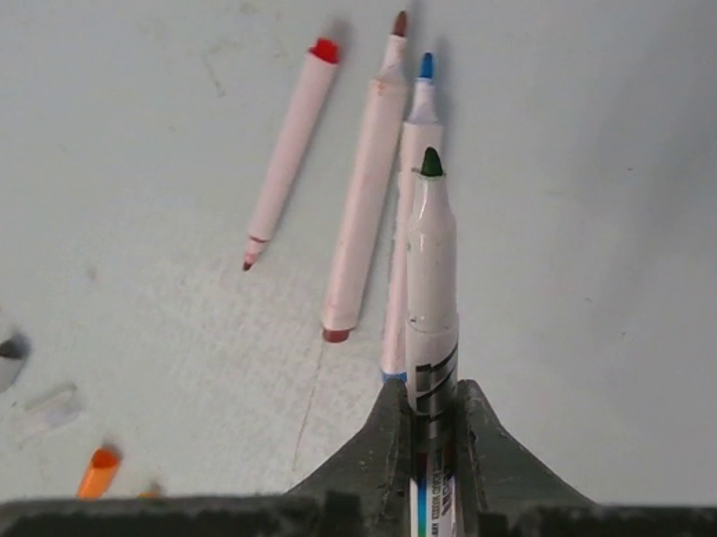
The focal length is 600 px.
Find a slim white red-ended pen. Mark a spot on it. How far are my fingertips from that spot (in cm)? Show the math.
Where the fingertips would meet: pixel (435, 392), depth ~ 14.9 cm
Slim white red-ended pen: pixel (309, 97), depth ~ 19.2 cm
Forward = object depth - fingertip depth = 19.2 - 14.9 = 4.3 cm
Right of the fingertips ~ -4.1 cm
Down from the fingertips ~ -9.0 cm
Distance = sqrt(forward**2 + right**2 + down**2) = sqrt(4.3**2 + (-4.1)**2 + (-9.0)**2) = 10.8 cm
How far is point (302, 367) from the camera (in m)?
0.239
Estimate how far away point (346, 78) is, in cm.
19.1
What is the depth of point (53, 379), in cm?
28.6
